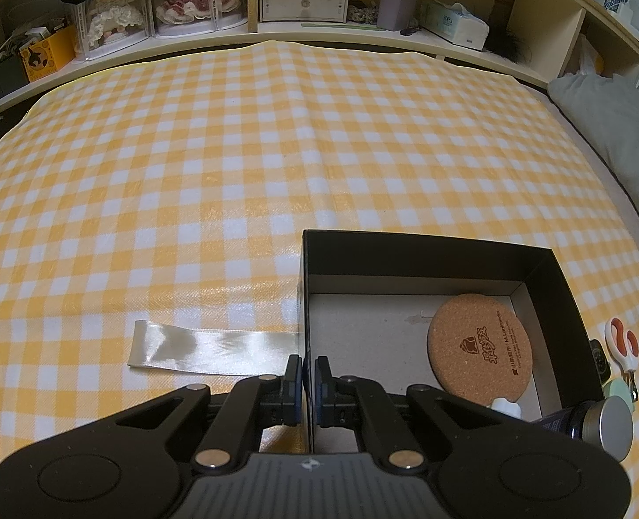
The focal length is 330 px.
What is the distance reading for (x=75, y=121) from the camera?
1.065 ft

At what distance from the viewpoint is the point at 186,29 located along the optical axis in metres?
0.460

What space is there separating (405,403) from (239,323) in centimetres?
15.0

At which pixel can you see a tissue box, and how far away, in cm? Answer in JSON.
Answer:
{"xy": [455, 24], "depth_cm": 52.2}

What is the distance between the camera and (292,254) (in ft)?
0.840

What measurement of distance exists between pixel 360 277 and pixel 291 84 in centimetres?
29.6

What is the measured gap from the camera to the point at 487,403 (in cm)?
19.4

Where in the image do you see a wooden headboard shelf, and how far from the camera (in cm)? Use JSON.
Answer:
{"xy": [267, 37], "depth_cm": 46.5}

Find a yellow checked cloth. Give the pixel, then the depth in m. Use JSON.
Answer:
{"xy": [231, 151], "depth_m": 0.311}

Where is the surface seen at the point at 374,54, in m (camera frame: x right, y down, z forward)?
(0.096, -0.358, 0.482)

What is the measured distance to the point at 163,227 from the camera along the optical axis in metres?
0.252

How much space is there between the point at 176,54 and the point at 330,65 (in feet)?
0.896

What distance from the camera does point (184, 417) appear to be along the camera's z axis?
72 mm

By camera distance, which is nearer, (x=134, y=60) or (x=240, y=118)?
(x=240, y=118)

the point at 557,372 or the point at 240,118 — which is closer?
the point at 557,372

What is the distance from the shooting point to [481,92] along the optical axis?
46.7 cm

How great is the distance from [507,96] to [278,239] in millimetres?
531

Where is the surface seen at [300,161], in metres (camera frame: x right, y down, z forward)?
(-0.018, -0.098, 0.314)

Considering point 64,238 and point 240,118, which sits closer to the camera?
point 64,238

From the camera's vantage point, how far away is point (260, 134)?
1.084 feet
